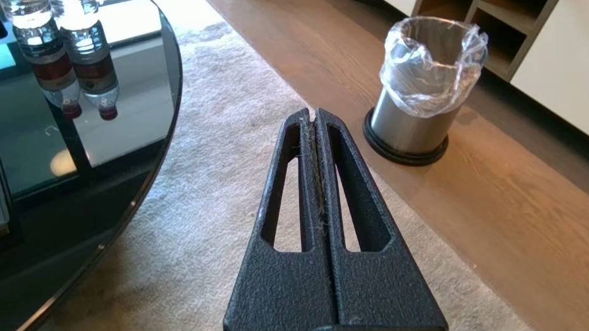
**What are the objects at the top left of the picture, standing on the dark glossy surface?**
Plastic bottles.

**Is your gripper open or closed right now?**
It's closed.

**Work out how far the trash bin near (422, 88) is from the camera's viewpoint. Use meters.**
0.90m.

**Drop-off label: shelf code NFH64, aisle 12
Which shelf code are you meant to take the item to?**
The shelf code is NFH64.

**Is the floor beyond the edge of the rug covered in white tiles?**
No, the floor beyond the rug is brown wood.

